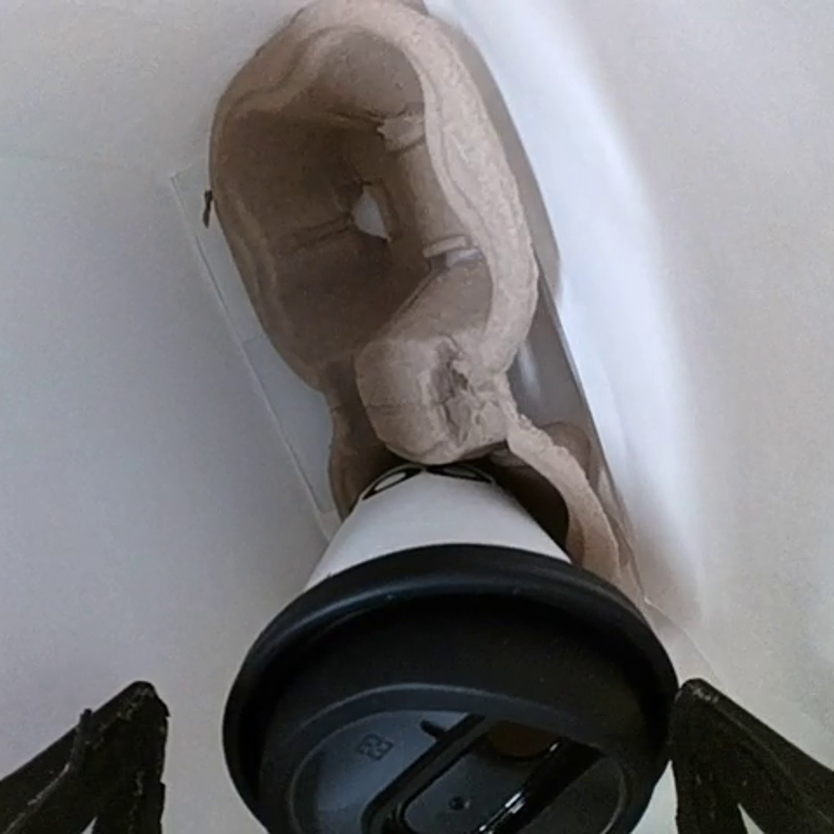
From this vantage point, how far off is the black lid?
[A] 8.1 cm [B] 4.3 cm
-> A
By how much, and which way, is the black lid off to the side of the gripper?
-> 0.4 cm to the right
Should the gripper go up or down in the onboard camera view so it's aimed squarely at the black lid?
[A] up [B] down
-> A
